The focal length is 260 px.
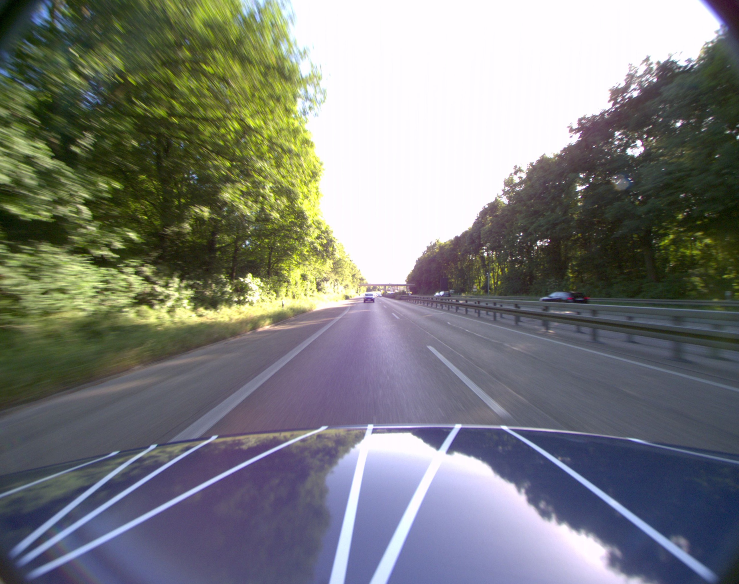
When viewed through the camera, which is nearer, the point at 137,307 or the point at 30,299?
the point at 30,299

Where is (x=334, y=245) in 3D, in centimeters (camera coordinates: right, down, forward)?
(-280, -388, 2020)

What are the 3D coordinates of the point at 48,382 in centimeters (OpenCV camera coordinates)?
(-542, 148, 436)

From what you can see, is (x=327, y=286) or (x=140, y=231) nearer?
(x=140, y=231)

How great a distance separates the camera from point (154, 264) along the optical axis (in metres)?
14.3

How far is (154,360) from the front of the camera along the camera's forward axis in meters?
6.23

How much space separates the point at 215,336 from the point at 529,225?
1317 inches

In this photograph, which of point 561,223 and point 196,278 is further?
point 561,223

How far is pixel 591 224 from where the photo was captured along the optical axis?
26420mm

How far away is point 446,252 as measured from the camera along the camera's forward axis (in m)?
73.4

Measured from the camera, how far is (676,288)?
20.7 meters

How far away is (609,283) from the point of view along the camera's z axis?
2766 cm

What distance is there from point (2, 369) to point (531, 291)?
155 feet

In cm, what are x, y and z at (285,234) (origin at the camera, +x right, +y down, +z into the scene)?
(-636, -447, 1927)

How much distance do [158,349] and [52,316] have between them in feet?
11.1

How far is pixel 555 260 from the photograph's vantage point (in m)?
33.7

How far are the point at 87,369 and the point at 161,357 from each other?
1.69m

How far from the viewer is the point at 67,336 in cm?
730

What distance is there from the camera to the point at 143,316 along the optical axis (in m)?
10.0

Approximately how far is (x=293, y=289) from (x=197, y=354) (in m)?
23.6

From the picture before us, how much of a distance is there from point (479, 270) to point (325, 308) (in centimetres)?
4591

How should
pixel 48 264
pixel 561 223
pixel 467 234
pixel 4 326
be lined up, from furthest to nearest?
1. pixel 467 234
2. pixel 561 223
3. pixel 48 264
4. pixel 4 326

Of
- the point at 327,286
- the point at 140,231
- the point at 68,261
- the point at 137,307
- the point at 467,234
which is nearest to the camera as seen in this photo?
the point at 68,261
